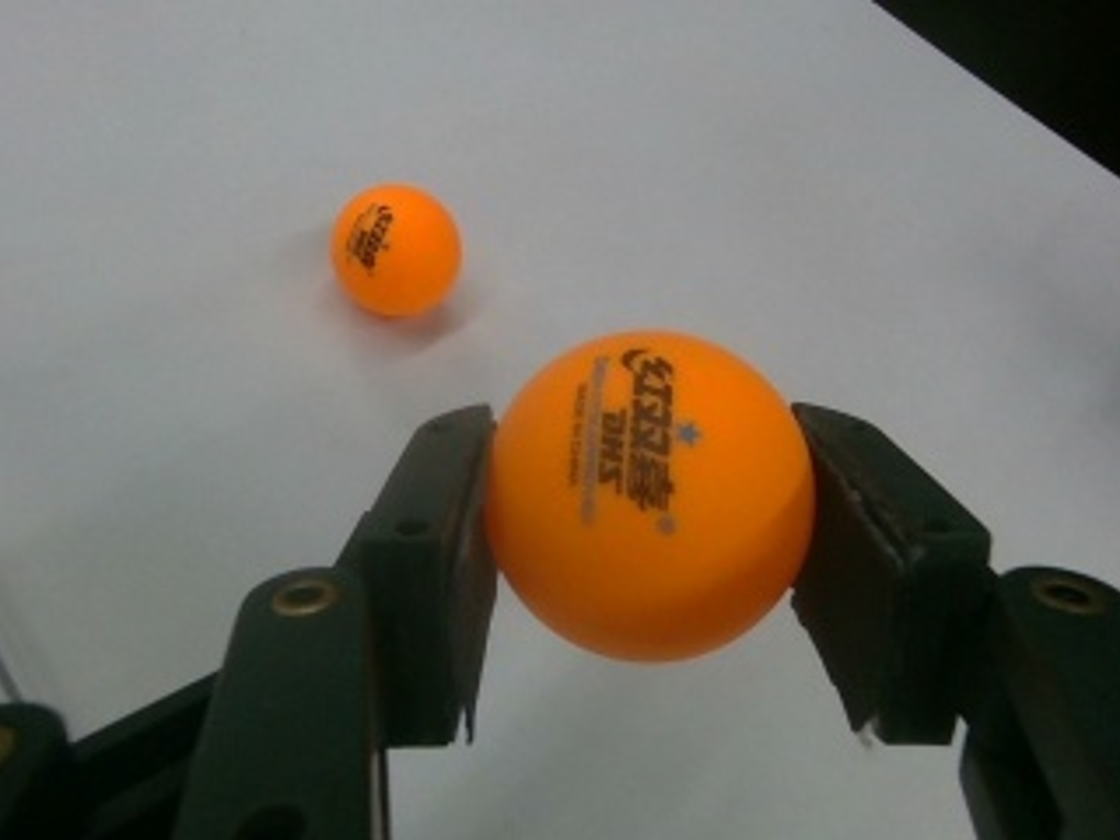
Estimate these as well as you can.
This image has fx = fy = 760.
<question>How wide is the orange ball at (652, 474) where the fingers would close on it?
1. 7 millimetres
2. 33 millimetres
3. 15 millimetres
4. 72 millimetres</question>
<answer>2.</answer>
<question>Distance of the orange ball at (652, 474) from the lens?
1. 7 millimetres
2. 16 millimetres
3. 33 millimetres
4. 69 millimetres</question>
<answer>4.</answer>
